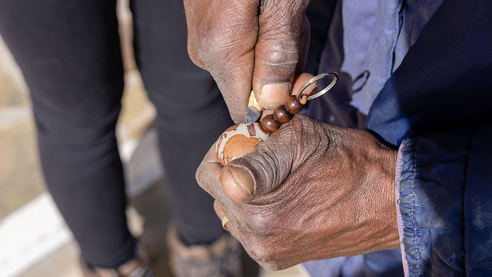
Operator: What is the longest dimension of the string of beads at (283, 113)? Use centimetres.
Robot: around 3.0 centimeters
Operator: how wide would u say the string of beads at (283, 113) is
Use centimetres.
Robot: around 1.0 centimeters
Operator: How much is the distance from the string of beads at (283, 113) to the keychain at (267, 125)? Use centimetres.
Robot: around 1.1 centimeters
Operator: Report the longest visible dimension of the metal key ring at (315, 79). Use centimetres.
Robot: around 2.7 centimeters
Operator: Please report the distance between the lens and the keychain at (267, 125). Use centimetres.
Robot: around 33.6 centimeters
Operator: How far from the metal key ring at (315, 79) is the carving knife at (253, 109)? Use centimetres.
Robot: around 4.0 centimeters
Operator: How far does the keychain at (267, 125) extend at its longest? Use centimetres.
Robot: around 8.2 centimeters
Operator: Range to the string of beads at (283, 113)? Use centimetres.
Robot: around 33.1 centimeters
